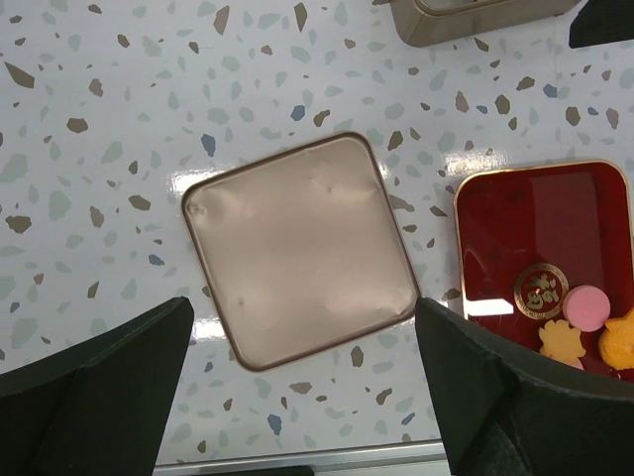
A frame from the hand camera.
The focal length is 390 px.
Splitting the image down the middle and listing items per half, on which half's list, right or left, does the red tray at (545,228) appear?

right

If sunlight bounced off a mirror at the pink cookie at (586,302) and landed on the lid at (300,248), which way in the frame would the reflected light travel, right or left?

left

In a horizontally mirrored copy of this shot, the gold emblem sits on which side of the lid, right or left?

left

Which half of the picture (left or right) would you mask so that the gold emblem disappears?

right

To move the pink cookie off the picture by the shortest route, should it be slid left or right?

right

